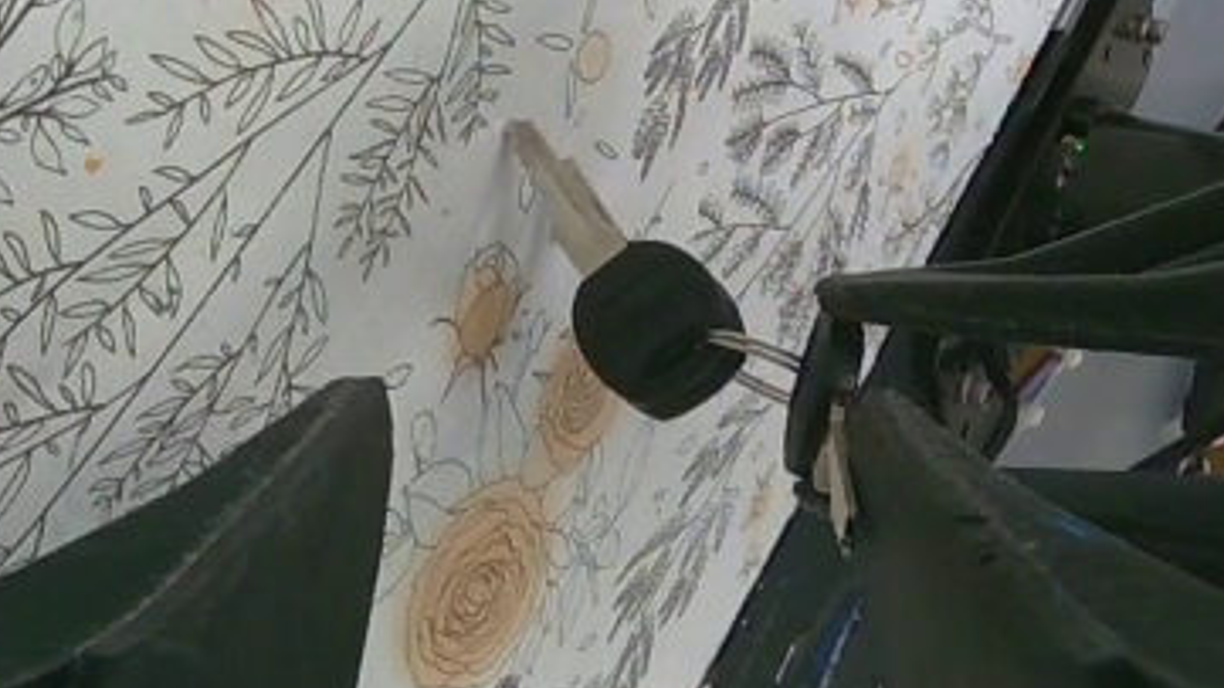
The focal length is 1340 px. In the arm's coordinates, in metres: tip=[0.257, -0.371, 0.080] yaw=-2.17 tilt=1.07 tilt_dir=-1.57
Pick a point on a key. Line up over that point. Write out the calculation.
Key: pixel (659, 327)
Going straight down, the gripper lands at: (252, 299)
Error right in the picture ~ 0.034 m
Error up in the picture ~ -0.006 m
Picture right, in the arm's axes = (cos(yaw), sin(yaw)) = (cos(-2.17), sin(-2.17)) = (-0.564, -0.826)
Picture up, in the arm's axes = (-sin(yaw), cos(yaw)) = (0.826, -0.564)
Move = error right * picture right + error up * picture up = 0.034 * (-0.564, -0.826) + (-0.006) * (0.826, -0.564) = (-0.024, -0.025) m
Goal = tip + move = (0.257, -0.371) + (-0.024, -0.025) = (0.233, -0.396) m
Distance to move = sqrt((-0.024)**2 + (-0.025)**2) = 0.035 m
Already lined up (within 0.02 m)? 0.035 >= 0.02, so no
